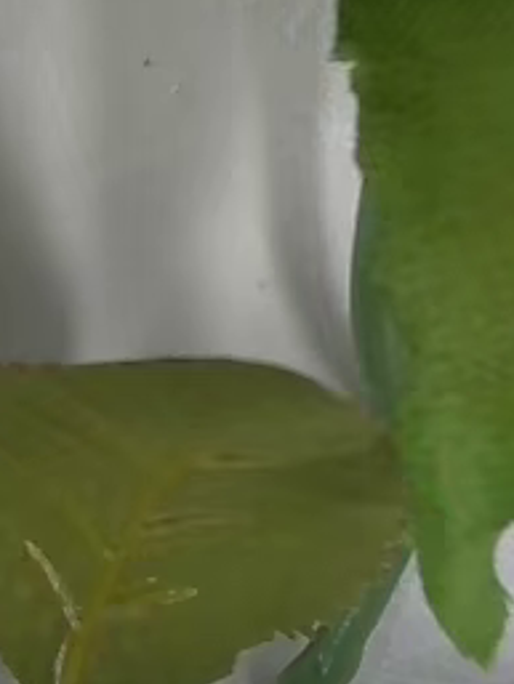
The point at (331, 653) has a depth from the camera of 4.2 in.
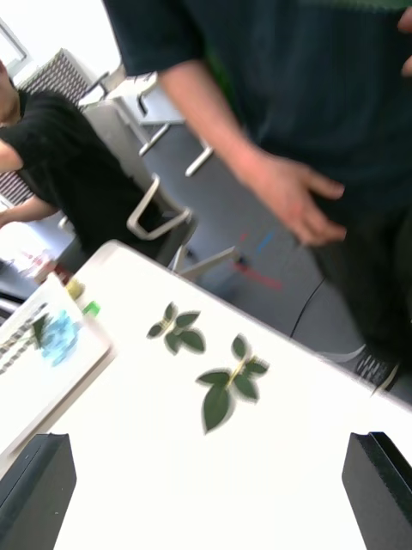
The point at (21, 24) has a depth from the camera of 111.3 in.
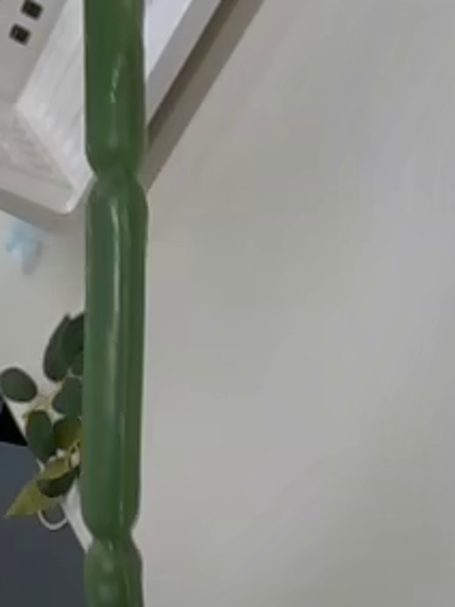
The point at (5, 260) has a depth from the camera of 32.2 in.
